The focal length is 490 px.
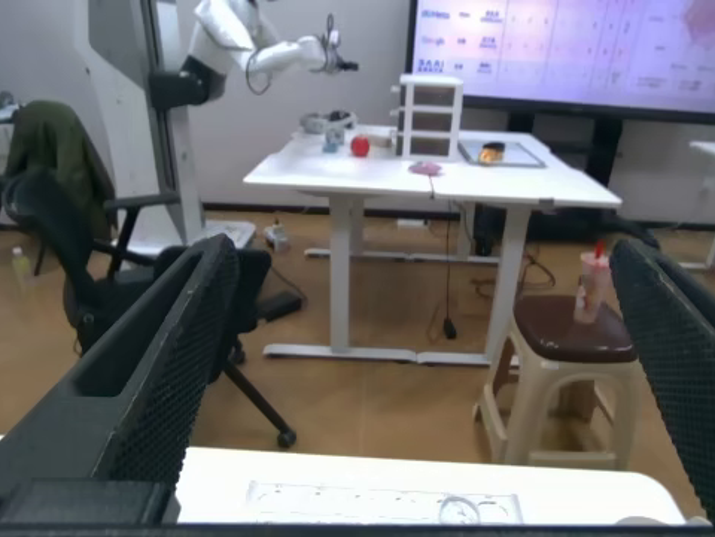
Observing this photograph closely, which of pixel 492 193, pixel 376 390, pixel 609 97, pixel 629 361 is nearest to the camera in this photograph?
pixel 629 361

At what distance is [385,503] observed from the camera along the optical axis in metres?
0.404

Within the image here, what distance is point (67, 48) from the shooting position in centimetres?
303.8

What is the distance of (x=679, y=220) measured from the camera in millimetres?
3189

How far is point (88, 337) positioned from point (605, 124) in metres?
2.792

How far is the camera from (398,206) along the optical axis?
335.6 centimetres

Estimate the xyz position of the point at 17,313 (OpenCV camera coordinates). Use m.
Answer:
(-1.457, 0.196, 2.153)

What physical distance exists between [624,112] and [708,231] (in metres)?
1.315

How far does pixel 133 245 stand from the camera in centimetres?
211.2

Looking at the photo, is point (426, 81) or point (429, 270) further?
point (429, 270)

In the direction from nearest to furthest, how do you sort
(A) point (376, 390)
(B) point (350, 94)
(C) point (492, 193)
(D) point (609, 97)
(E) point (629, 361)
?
(E) point (629, 361), (C) point (492, 193), (A) point (376, 390), (D) point (609, 97), (B) point (350, 94)

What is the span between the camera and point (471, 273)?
8.416 feet

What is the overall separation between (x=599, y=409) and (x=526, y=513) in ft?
4.400

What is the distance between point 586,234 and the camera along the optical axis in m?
2.994

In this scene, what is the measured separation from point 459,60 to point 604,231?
4.656 feet

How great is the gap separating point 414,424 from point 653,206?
2598 mm

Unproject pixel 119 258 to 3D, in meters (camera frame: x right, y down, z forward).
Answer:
(-0.722, -0.029, 1.519)

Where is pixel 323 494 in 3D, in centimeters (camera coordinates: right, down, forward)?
(-2.8, 19.3, 41.3)

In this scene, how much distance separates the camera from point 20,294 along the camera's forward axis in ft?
7.542

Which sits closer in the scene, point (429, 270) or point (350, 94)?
point (429, 270)

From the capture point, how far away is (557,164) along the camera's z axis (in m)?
1.847

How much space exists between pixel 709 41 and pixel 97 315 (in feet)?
9.883

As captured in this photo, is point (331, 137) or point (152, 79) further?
point (331, 137)
